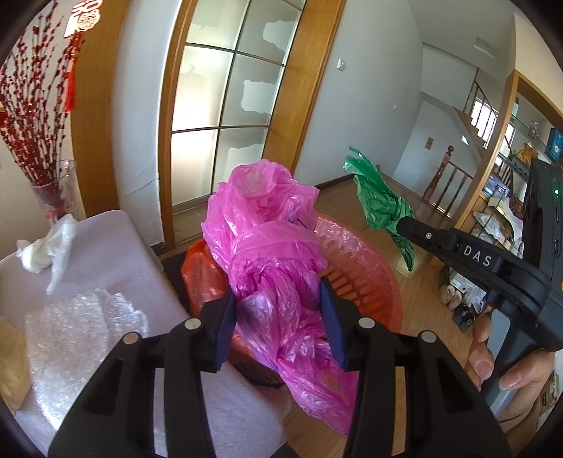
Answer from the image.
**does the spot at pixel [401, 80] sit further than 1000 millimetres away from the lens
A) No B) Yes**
B

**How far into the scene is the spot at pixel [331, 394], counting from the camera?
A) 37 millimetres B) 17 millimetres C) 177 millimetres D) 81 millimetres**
D

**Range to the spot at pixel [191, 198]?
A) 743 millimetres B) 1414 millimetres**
B

